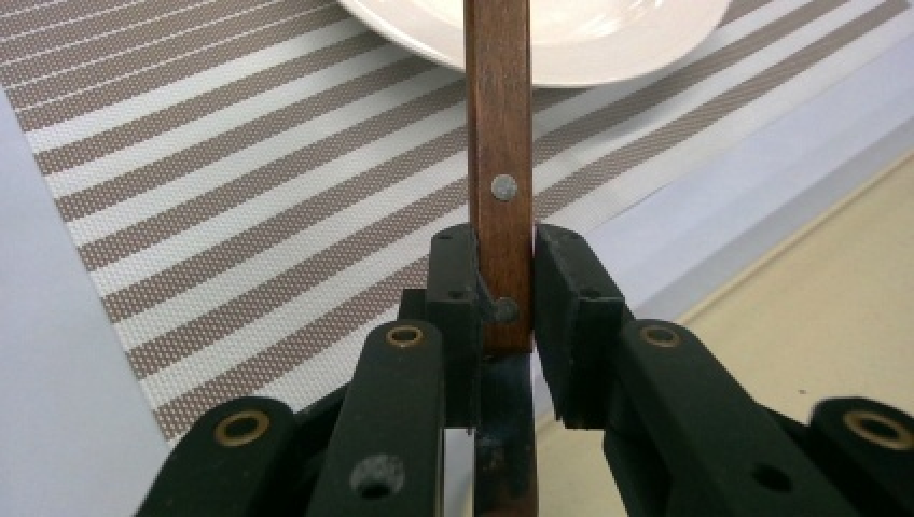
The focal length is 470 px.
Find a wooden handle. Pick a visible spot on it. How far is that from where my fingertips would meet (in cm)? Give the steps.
Where the fingertips would meet: pixel (498, 267), depth ≈ 11.2 cm
Wooden handle: pixel (496, 141), depth ≈ 9.9 cm
Forward = object depth − fingertip depth = 9.9 − 11.2 = -1.3 cm
Right of the fingertips ≈ -0.2 cm
Down from the fingertips ≈ -2.7 cm
Straight-line distance = √(forward² + right² + down²) = √((-1.3)² + (-0.2)² + (-2.7)²) = 3.0 cm
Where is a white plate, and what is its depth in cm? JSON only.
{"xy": [600, 39], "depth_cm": 21.0}
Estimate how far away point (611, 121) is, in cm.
22.2
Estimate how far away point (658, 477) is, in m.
0.064
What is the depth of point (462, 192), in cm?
19.9
